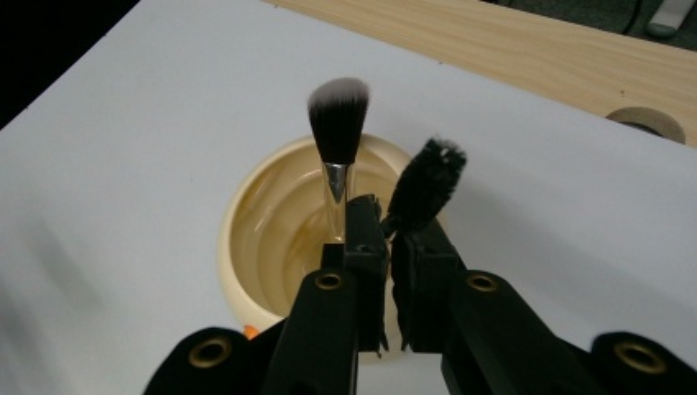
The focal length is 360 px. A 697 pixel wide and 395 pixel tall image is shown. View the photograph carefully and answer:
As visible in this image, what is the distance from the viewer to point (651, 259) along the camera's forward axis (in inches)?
7.58

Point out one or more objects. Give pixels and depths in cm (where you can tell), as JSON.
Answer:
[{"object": "small black fuzzy brush", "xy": [426, 186]}, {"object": "pot", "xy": [272, 247], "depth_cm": 19.2}, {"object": "powder brush", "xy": [339, 124], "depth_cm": 13.9}]

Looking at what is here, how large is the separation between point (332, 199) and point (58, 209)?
314 millimetres

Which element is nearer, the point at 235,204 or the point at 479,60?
the point at 235,204

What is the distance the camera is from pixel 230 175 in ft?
0.952

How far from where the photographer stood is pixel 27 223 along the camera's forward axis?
33.7cm

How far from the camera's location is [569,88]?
0.275 m

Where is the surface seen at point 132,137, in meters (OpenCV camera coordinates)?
(-0.210, -0.060, 0.346)

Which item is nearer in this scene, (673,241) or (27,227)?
(673,241)

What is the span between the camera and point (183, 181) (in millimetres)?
302

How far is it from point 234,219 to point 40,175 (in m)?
0.334

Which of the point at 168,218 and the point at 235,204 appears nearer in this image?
the point at 235,204

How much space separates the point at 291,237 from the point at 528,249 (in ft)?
0.459

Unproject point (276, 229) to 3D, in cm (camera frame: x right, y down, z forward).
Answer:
(-3.8, 1.7, 19.5)

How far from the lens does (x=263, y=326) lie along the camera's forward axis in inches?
5.30

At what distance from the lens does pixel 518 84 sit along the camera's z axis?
0.945 ft

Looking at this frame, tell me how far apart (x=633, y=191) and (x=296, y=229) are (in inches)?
7.90

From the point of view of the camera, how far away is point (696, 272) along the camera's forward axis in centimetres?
18.5
